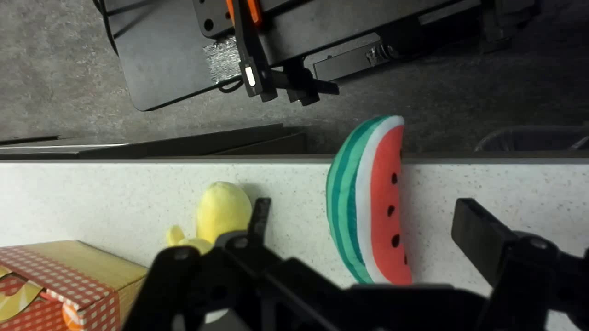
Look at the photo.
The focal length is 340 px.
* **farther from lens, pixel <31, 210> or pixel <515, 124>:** pixel <515, 124>
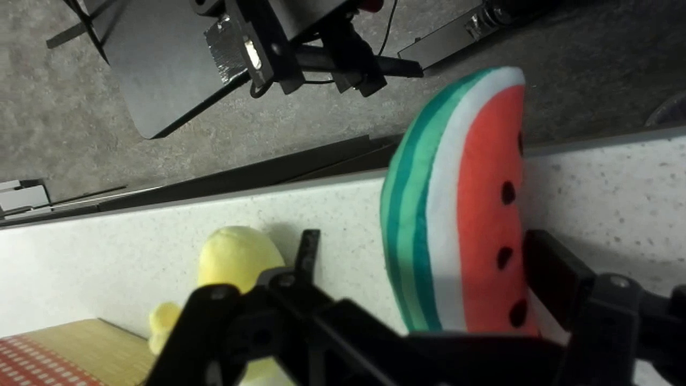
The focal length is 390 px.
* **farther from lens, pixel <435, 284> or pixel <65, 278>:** pixel <65, 278>
